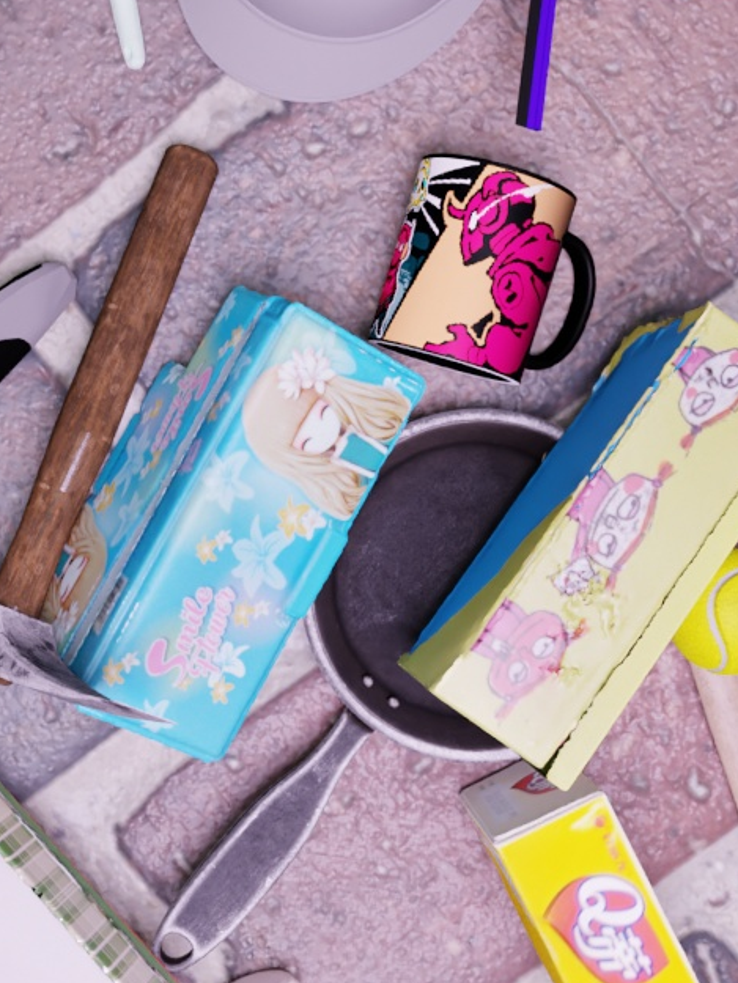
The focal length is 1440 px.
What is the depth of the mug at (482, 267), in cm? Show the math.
Edge pixels: (523, 169), (460, 371)
True size: about 11.0 cm
Size in the image = sqrt((523 - 460)^2 + (371 - 169)^2) = 212 px
Distance = focal length * true size / size in the image = 1440 * 11.0 / 212 = 74.7 cm
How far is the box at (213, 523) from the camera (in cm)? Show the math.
Edge pixels: (326, 317), (105, 721)
True size: about 24.4 cm
Size in the image = sqrt((326 - 105)^2 + (721 - 317)^2) = 460 px
Distance = focal length * true size / size in the image = 1440 * 24.4 / 460 = 76.4 cm
